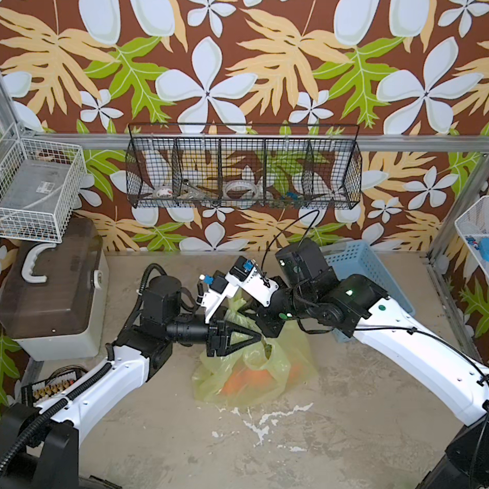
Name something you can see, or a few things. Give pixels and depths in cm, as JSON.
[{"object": "black wire basket", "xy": [221, 166], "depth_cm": 98.7}]
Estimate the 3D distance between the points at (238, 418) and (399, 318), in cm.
51.2
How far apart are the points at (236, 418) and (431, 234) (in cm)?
84.9
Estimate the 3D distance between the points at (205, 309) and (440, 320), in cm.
74.6
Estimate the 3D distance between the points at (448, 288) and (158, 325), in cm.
98.1
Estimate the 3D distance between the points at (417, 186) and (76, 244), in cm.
94.0
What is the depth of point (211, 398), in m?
0.867
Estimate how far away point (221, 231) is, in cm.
120.7
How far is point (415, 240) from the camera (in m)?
1.237
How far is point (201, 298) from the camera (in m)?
0.691
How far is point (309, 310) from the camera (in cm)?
56.7
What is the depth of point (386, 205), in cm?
113.2
